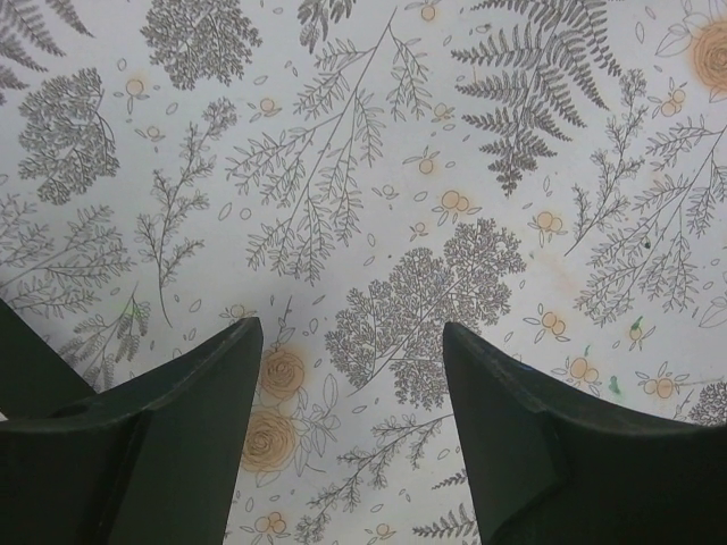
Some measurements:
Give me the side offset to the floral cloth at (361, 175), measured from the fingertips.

Right by 0.5 cm

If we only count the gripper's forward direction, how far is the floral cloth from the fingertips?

Approx. 12.7 cm

